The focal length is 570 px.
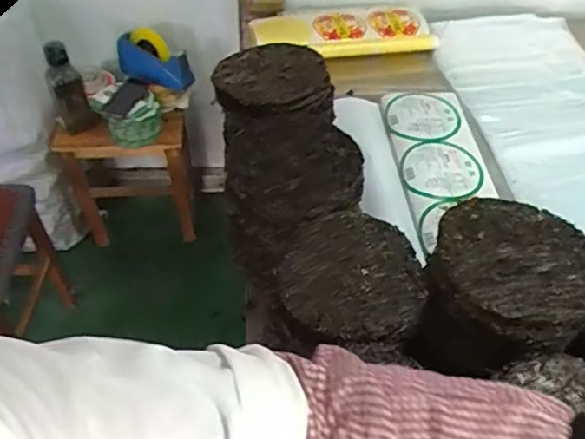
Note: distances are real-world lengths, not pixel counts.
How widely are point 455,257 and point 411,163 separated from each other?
46.1 cm

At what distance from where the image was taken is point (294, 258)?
0.738m

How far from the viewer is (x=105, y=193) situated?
1.658 metres

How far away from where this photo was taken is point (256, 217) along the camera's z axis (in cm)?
83.5

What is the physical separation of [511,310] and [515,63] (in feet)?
3.289

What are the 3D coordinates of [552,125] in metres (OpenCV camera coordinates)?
(0.587, -0.213, 1.279)

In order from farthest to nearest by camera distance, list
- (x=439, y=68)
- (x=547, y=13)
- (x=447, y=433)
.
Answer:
(x=547, y=13)
(x=439, y=68)
(x=447, y=433)

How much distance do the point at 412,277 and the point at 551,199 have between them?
57.3 centimetres

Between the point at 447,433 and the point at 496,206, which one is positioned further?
the point at 496,206

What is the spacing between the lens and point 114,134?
4.989ft

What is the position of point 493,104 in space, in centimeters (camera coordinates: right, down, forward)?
(47.6, -27.3, 134.3)

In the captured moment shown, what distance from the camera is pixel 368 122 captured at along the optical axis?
140.3 centimetres

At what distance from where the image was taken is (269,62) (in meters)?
1.031

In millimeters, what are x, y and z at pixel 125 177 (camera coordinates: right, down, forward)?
(-577, -145, 1955)

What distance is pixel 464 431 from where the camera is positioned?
30.2 cm

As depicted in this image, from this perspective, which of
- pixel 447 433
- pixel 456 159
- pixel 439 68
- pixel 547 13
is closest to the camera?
pixel 447 433

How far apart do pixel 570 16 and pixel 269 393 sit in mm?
1683

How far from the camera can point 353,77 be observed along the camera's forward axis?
1.408 meters

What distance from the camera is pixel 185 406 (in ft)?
0.889

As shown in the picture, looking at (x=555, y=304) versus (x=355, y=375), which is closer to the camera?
(x=355, y=375)

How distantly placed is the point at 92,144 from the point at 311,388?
1381 millimetres

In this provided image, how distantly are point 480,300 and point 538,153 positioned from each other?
2.225ft

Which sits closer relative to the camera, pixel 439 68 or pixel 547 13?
pixel 439 68
